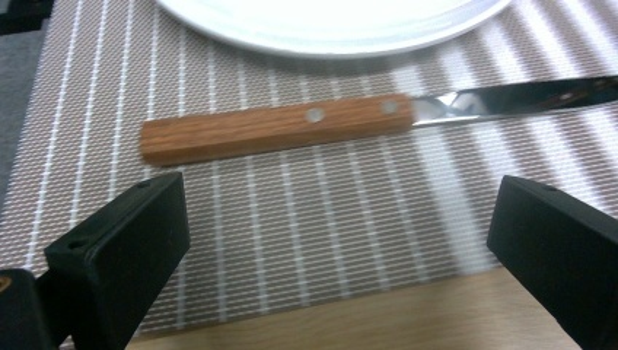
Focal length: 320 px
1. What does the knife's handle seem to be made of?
The handle seems to be made of wood.
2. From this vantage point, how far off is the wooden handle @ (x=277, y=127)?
Approximately 11.2 cm.
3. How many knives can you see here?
There is one knife.
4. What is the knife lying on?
It is lying on a grey and white striped placemat.
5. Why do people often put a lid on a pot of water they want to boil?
To keep the heat in
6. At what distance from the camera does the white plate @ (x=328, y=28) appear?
Approximately 13.6 cm.
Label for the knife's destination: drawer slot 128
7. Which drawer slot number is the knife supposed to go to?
The knife should go to drawer slot 128.
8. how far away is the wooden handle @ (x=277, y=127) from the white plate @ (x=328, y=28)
Approximately 5.6 cm.
